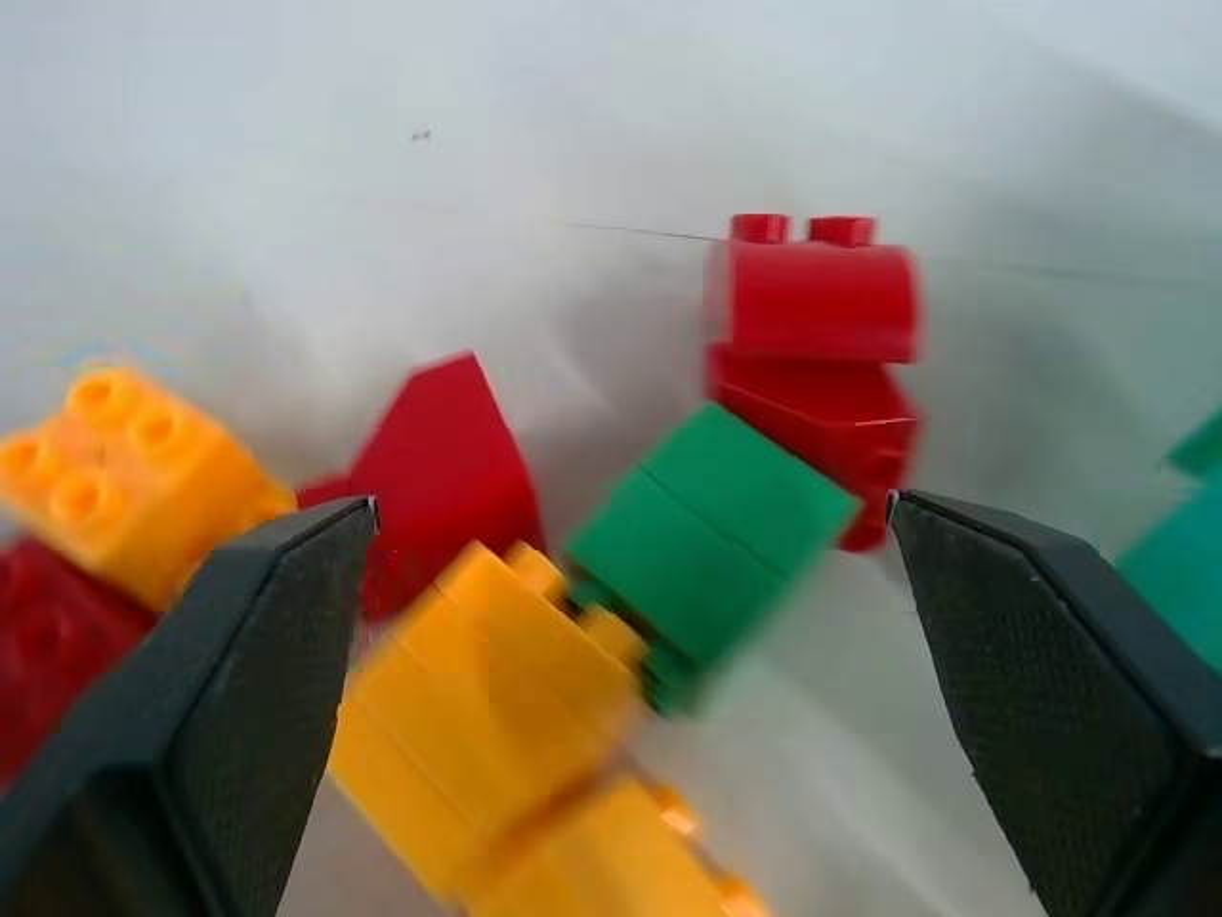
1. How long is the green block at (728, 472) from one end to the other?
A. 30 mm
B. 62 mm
A
